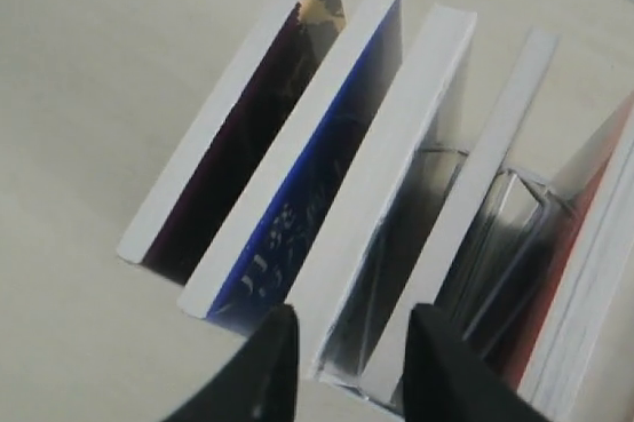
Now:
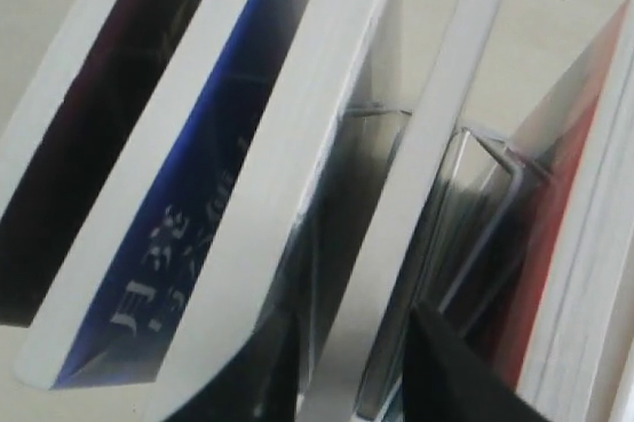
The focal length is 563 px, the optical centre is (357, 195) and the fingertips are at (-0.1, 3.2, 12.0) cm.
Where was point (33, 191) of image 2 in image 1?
[192, 192]
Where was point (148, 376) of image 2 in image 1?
[251, 332]
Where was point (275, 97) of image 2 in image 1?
[366, 141]
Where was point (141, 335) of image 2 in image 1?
[253, 296]
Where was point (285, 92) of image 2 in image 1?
[374, 139]
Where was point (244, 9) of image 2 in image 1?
[351, 70]
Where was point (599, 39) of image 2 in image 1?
[618, 111]
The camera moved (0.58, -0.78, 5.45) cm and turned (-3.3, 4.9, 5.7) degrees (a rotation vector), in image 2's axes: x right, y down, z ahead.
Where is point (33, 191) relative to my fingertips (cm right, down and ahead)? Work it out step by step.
In image 1: (192, 192)
Lens distortion: small
Corrected for the turn = (192, 192) rotated by (3.3, -4.9, -5.7) degrees = (137, 178)
Parallax in x = 137 - 33 = 104 px
Pixels from centre = 137 - 357 = -220 px
Depth = (focal length * move right - pixels from centre * move ahead) / parallax = (563 * 0.58 - (-220) * 5.45) / 104 = (326.54 - (-1199)) / 104 = 1525.54 / 104 = 14.7 cm
Right of the camera = (x - centre x) * depth / focal length = (33 - 357) * 14.7 / 563 = -8.5 cm
Down from the camera = (y - centre y) * depth / focal length = (191 - 195) * 14.7 / 563 = -0.1 cm
Offset = (right, down, depth) - fingertips = (-8.5, -0.1, 14.7) - (-0.1, 3.2, 12.0) = (-8.4, -3.3, 2.7) cm
Would the fingertips close on that exact spot? no
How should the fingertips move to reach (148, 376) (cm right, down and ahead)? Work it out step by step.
In image 1: (251, 332)
Lens distortion: small
Corrected for the turn = (251, 332) rotated by (3.3, -4.9, -5.7) degrees = (215, 313)
Parallax in x = 215 - 148 = 67 px
Pixels from centre = 215 - 357 = -142 px
Depth = (focal length * move right - pixels from centre * move ahead) / parallax = (563 * 0.58 - (-142) * 5.45) / 67 = (326.54 - (-773.9)) / 67 = 1100.44 / 67 = 16.4 cm
Right of the camera = (x - centre x) * depth / focal length = (148 - 357) * 16.4 / 563 = -6.1 cm
Down from the camera = (y - centre y) * depth / focal length = (376 - 195) * 16.4 / 563 = 5.3 cm
Offset = (right, down, depth) - fingertips = (-6.1, 5.3, 16.4) - (-0.1, 3.2, 12.0) = (-6.0, 2.1, 4.4) cm
Would the fingertips close on that exact spot? no
